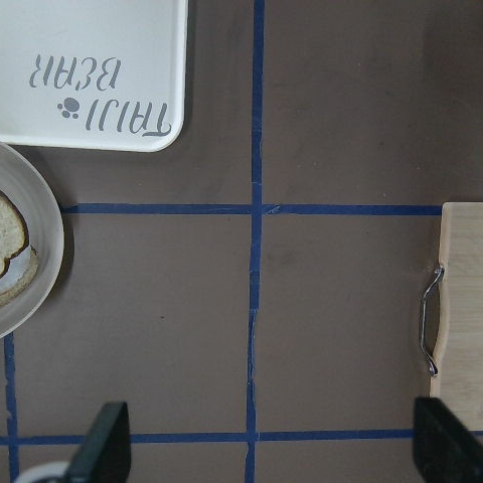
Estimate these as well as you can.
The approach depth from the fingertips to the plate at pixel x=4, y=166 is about 11.7 inches.
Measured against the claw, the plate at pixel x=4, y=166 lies left.
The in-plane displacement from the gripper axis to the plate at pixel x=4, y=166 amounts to 9.1 inches to the left and 3.8 inches up.
